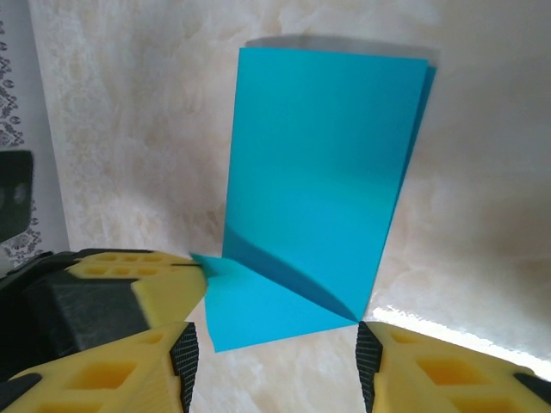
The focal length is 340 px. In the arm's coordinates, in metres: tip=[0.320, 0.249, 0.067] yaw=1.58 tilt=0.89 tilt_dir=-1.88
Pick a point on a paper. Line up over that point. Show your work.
Paper: at (325, 122)
Going straight down, the gripper lands at: (389, 281)
Offset right in the picture ≈ -0.031 m
Offset up in the picture ≈ 0.060 m
Picture right, in the arm's axes = (cos(yaw), sin(yaw)) = (cos(1.58), sin(1.58)) = (-0.009, 1.000)
Picture up, in the arm's axes = (-sin(yaw), cos(yaw)) = (-1.000, -0.009)
Move = offset right · picture right + offset up · picture up = -0.031 · (-0.009, 1.000) + 0.060 · (-1.000, -0.009) = (-0.060, -0.032) m
New position = tip + move = (0.320, 0.249) + (-0.060, -0.032) = (0.260, 0.217) m
Distance to move = √((-0.060)² + (-0.032)²) = 0.068 m
Already lined up (within 0.02 m)? 0.068 ≥ 0.02, so no
